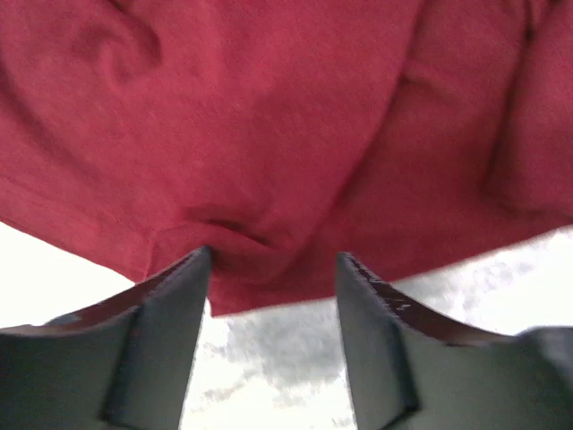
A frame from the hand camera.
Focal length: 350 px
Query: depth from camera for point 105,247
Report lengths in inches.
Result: 7.2 in
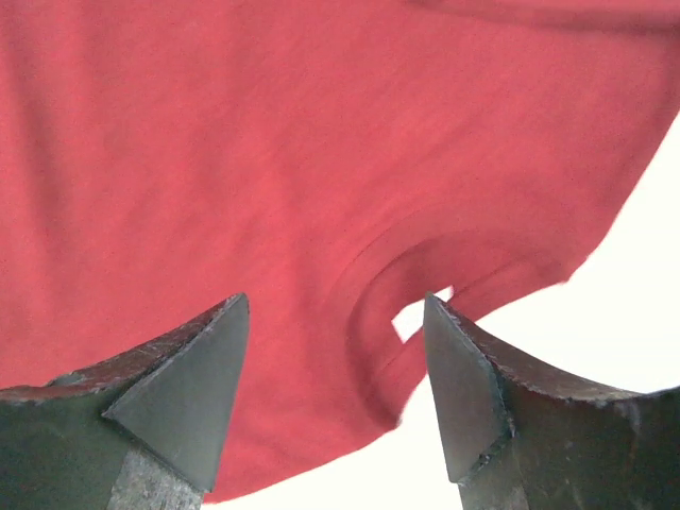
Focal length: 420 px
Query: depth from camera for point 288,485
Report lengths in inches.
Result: 12.7 in
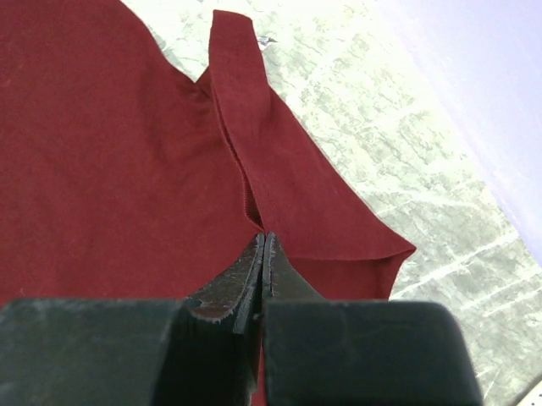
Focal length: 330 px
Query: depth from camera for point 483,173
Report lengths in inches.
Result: 11.9 in
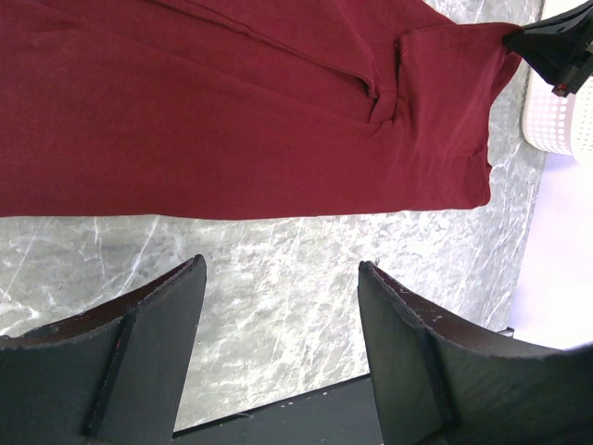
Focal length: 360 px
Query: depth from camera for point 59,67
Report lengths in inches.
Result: 8.4 in
